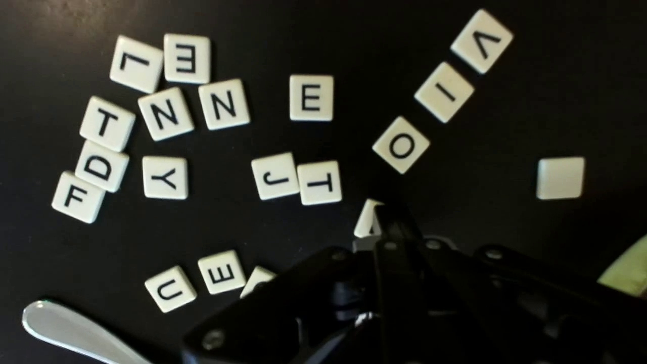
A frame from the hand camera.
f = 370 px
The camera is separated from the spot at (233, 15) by 15.2 cm.
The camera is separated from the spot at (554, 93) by 16.1 cm.
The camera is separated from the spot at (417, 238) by 13.7 cm.
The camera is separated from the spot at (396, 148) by 16.5 cm.
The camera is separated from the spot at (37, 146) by 16.5 cm.
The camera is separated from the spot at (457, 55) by 15.7 cm.
